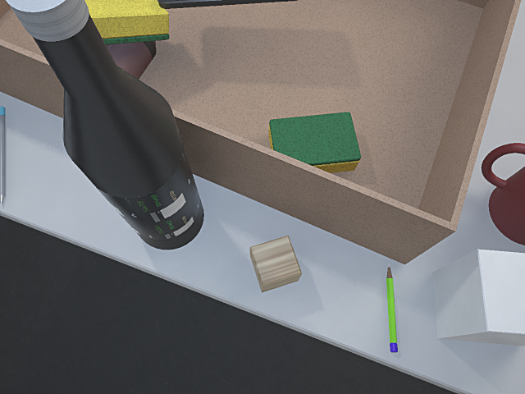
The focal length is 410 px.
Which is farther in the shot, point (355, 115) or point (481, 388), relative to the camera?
point (355, 115)

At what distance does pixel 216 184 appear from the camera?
473 millimetres

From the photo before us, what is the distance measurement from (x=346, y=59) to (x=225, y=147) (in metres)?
0.255

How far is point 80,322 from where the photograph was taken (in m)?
1.108

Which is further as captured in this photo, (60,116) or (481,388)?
(60,116)

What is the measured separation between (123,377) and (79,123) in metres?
0.990

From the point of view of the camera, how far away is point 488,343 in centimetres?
41.5

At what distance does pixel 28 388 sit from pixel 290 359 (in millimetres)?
669

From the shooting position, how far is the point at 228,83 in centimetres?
52.3

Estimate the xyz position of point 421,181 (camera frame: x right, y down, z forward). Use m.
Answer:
(0.183, -0.017, 0.477)

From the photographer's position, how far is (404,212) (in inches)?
13.41

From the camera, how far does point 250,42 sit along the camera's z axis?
21.57 inches

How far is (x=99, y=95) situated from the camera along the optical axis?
0.229m

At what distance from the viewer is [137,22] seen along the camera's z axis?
0.436 meters

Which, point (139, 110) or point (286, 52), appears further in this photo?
point (286, 52)

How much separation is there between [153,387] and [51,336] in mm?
307

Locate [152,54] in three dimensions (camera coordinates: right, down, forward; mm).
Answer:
(-134, -173, 504)
